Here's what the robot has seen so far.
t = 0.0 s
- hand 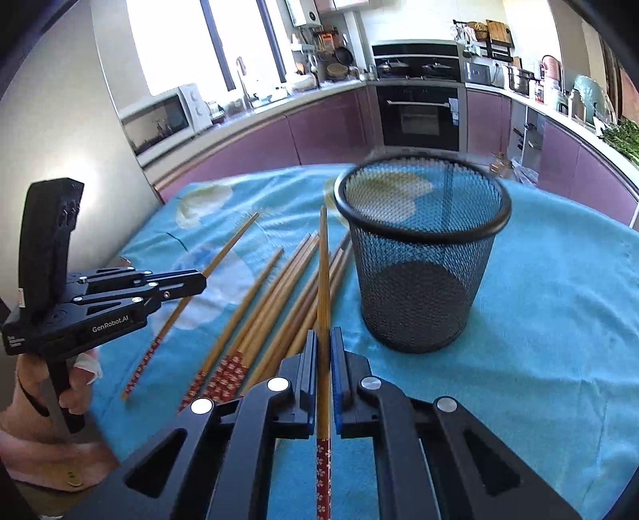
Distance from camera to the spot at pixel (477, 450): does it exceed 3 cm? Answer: Yep.
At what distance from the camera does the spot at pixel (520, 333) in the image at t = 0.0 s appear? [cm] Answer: 12.6 cm.
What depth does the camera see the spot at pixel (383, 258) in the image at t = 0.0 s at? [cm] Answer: 10.2 cm.
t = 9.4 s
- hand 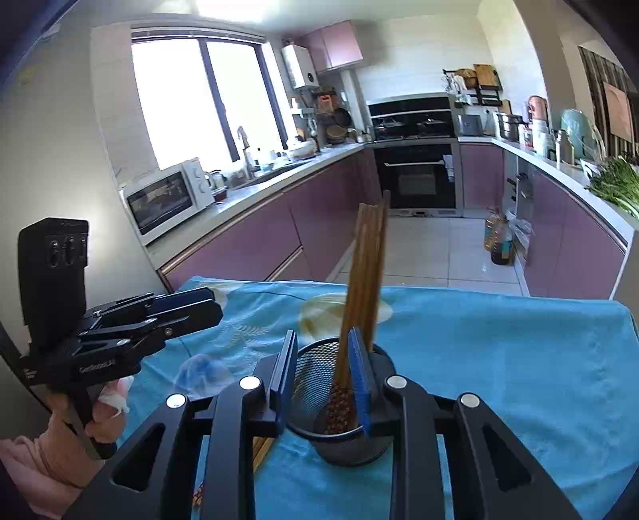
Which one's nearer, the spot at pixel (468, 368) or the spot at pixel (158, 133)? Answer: The spot at pixel (468, 368).
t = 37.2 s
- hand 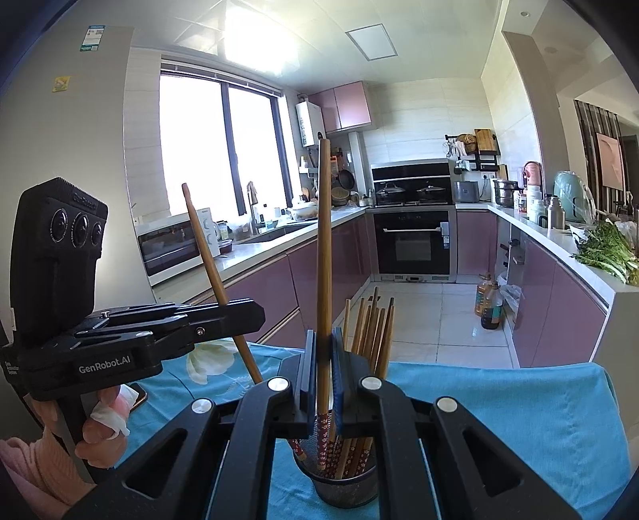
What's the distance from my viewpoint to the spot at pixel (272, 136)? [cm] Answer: 215.0 cm.
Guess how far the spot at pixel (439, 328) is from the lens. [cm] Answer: 159.4 cm.
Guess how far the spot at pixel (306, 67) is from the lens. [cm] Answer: 165.2 cm.
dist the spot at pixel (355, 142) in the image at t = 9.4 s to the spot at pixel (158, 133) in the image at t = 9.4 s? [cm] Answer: 189.7 cm.
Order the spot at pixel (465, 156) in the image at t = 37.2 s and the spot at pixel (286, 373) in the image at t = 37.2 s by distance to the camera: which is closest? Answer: The spot at pixel (286, 373) in the image at t = 37.2 s.
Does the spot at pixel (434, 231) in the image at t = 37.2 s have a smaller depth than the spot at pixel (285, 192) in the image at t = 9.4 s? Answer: Nope.
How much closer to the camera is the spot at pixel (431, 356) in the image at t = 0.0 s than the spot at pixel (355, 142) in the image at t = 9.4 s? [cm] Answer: 213.7 cm.
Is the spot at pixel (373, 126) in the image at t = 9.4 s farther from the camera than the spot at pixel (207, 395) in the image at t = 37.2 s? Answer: Yep.
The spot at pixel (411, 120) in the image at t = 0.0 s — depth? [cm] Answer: 179.2 cm.
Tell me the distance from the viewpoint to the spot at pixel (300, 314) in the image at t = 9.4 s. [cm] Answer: 36.1 cm.
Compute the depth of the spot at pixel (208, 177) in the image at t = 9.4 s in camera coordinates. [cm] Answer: 125.6 cm.
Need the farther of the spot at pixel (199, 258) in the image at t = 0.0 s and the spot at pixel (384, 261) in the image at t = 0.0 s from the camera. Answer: The spot at pixel (199, 258) in the image at t = 0.0 s.
